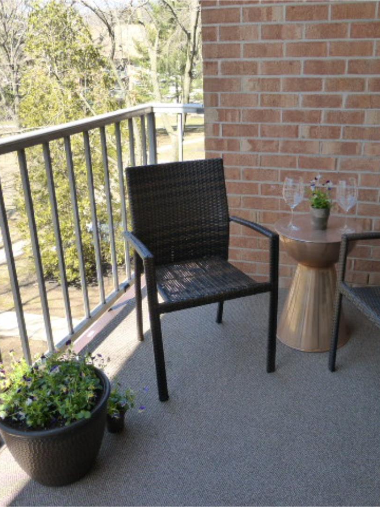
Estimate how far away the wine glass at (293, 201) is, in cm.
223.1
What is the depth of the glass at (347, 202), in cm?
218.6
